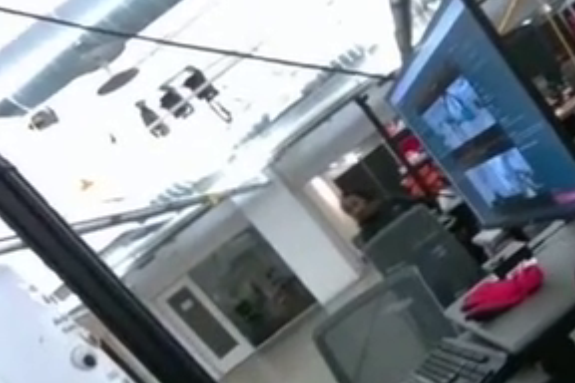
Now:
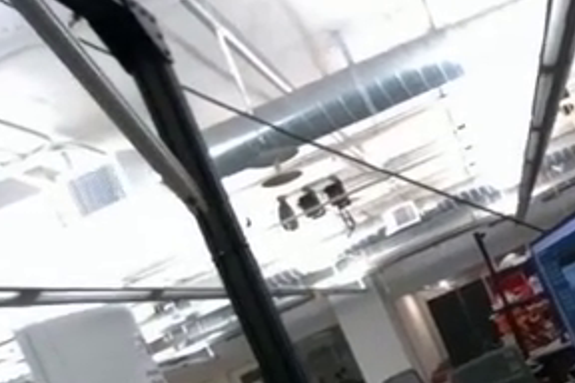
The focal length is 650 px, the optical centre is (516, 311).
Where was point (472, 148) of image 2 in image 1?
[333, 3]
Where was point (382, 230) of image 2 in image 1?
[265, 115]
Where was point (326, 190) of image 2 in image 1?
[186, 84]
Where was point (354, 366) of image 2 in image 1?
[281, 263]
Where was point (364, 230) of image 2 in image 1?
[245, 119]
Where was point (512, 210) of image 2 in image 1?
[396, 64]
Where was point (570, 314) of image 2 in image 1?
[444, 161]
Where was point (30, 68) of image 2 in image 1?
out of view
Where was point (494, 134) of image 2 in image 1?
out of view
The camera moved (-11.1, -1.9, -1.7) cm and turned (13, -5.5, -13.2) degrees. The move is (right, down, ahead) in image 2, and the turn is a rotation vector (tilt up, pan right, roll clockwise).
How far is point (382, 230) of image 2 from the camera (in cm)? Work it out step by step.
Same point in image 1: (265, 115)
Lens distortion: small
With the camera's turn undone = (265, 115) rotated by (-13, 5.5, 13.2) degrees = (375, 229)
Parallax in x = 375 - 382 = -7 px, too small to triangulate
Estimated depth ≈ 550.8 cm
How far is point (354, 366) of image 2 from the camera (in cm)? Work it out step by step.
Same point in image 1: (281, 263)
Lens distortion: small
With the camera's turn undone = (281, 263) rotated by (-13, 5.5, 13.2) degrees = (349, 365)
Parallax in x = 349 - 354 = -5 px, too small to triangulate
Estimated depth ≈ 548.3 cm
